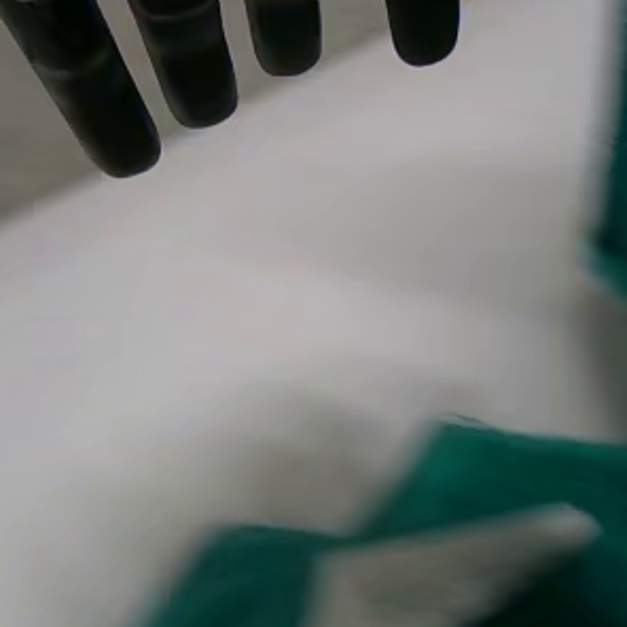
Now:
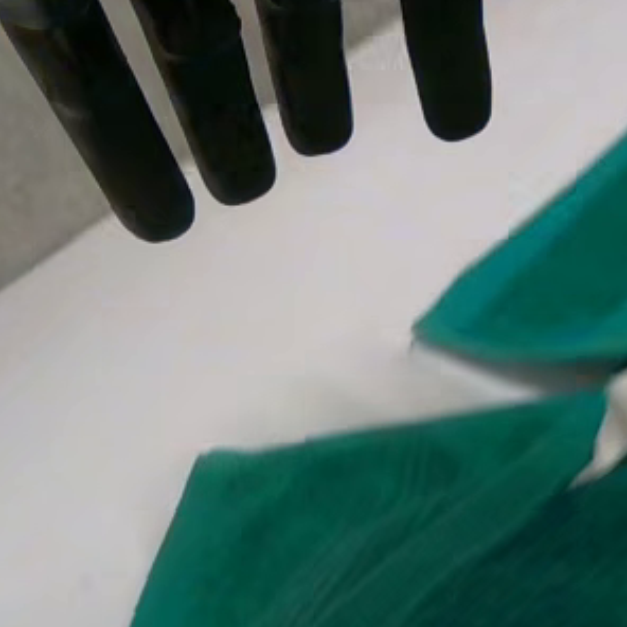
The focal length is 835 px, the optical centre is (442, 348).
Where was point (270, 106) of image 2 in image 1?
[10, 224]
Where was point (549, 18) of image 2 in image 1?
[314, 159]
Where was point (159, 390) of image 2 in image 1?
out of view
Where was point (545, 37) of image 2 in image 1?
[304, 179]
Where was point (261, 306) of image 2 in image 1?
out of view
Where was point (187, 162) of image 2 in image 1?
out of view
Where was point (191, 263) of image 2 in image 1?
out of view
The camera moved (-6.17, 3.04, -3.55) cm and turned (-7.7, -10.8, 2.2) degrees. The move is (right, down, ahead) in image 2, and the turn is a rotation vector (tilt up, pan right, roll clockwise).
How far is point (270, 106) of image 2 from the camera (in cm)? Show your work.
Match in image 1: (10, 224)
Lens distortion: small
With the camera's turn undone = (10, 224) rotated by (7.7, 10.8, -2.2) degrees = (179, 133)
Shift in x = 179 - 270 = -91 px
Pixels from centre = 179 - 442 = -263 px
Depth = (focal length × move right - pixels from centre × move ahead) / shift = (835 × (-6.17) - (-263) × (-3.55)) / (-91) = (-5151.95 - 933.65) / (-91) = -6085.6 / (-91) = 66.9 cm
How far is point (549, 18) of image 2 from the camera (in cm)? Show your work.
Match in image 1: (314, 159)
Lens distortion: small
With the camera's turn undone = (314, 159) rotated by (7.7, 10.8, -2.2) degrees = (461, 42)
Shift in x = 461 - 549 = -88 px
Pixels from centre = 461 - 442 = 19 px
Depth = (focal length × move right - pixels from centre × move ahead) / shift = (835 × (-6.17) - 19 × (-3.55)) / (-88) = (-5151.95 - (-67.45)) / (-88) = -5084.5 / (-88) = 57.8 cm
